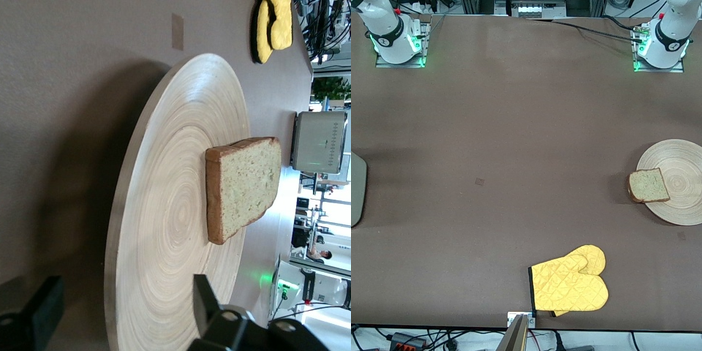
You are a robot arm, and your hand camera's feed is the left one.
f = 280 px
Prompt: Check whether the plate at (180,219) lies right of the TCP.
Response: Yep

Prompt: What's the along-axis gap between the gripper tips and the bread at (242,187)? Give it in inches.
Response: About 7.4 in, forward only.

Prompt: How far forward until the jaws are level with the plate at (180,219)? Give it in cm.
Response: Approx. 12.4 cm.

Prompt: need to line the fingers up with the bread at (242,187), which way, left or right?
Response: For the bread at (242,187), it's right.

